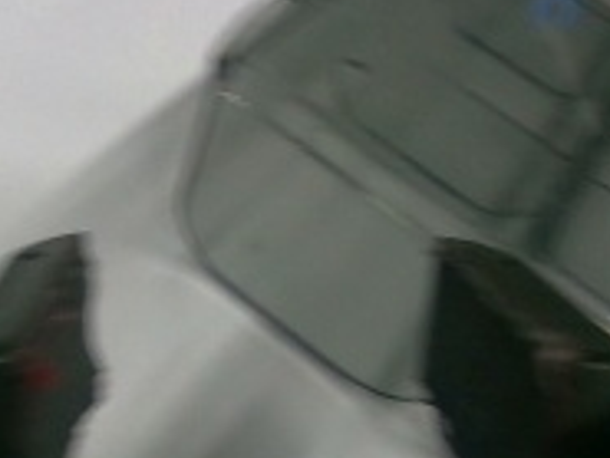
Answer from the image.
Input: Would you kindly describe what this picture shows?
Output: The picture is a blurred view past two dark gripper fingers towards a grey-green object with dark outlines and rounded corners, next to a pale, whitish area.
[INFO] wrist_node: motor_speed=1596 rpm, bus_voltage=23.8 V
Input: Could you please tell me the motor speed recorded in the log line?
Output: The motor speed recorded in the log line is 1596 rpm.
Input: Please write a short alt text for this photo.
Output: A blurry close-up of a grey-green object with rounded, dark-edged panels, seen between two dark gripper fingers.
Input: The point at [552, 123] — depth in cm?
Output: 21.2cm, roughly.
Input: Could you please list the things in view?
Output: Two dark gripper fingers, a grey-green panelled object, a pale surface
